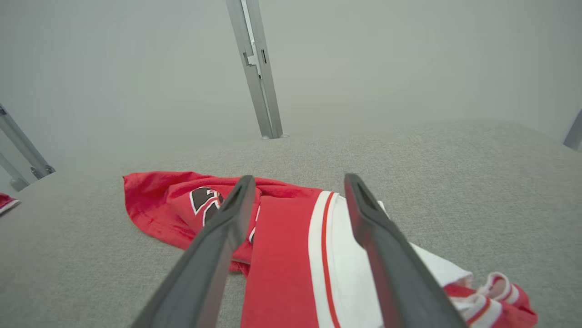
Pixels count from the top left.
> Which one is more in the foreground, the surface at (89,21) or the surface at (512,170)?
The surface at (512,170)
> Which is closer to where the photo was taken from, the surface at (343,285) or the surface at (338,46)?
The surface at (343,285)
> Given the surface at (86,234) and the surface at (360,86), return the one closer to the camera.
The surface at (86,234)
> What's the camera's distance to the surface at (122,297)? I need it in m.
0.203 m
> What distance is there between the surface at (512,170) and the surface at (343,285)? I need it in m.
0.267 m
